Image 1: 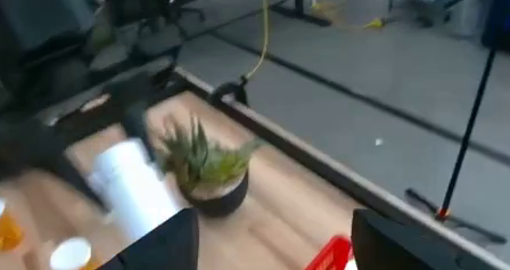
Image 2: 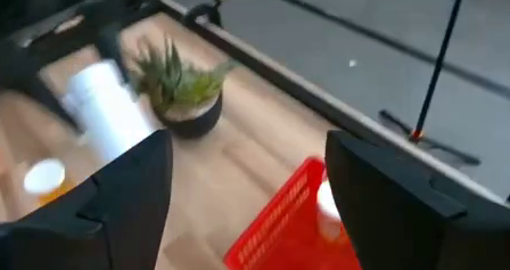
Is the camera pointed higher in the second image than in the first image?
no

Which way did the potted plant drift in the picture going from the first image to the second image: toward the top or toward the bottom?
toward the top

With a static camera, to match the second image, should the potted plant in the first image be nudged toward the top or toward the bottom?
toward the top

